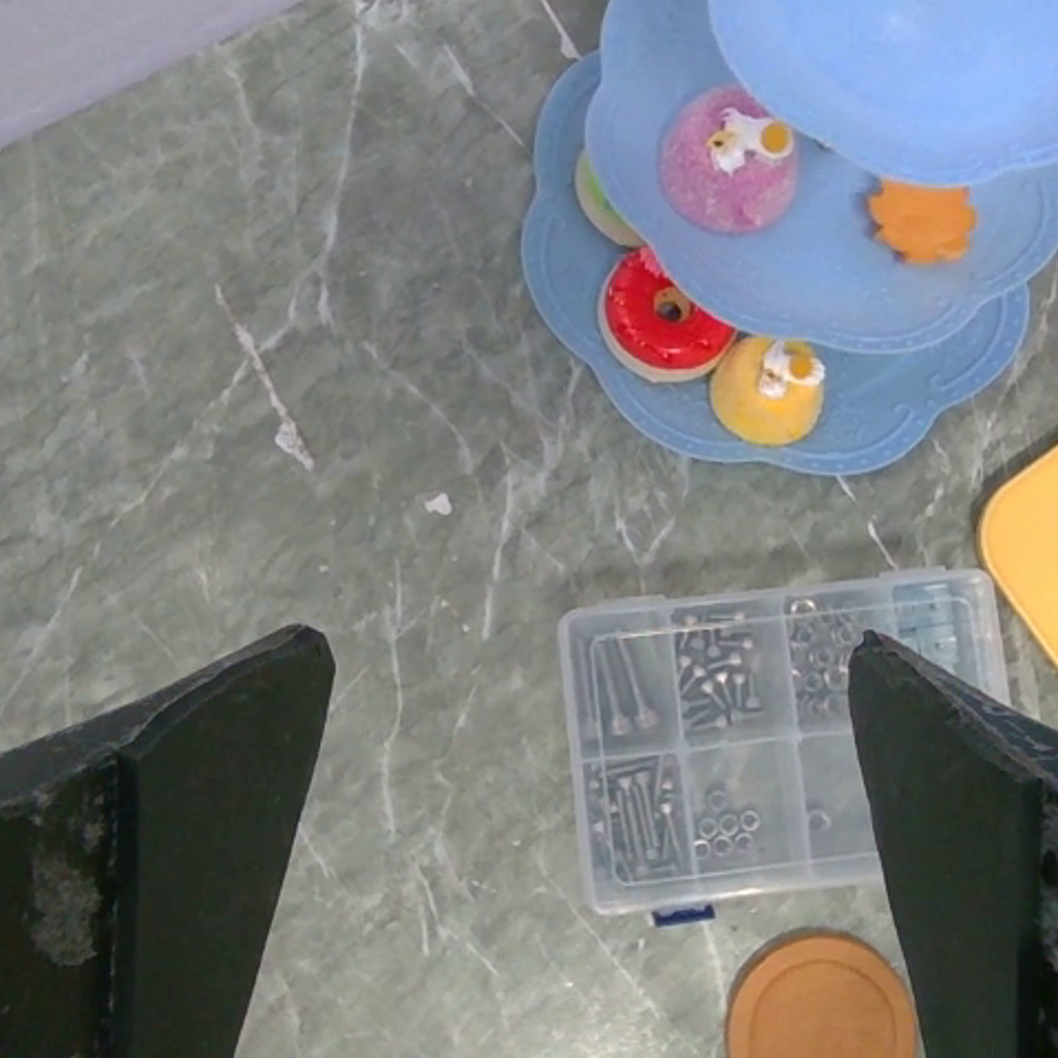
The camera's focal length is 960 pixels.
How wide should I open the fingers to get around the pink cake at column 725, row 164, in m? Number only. 0.051
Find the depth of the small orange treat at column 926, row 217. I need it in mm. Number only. 380
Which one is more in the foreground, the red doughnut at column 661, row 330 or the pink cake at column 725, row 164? pink cake
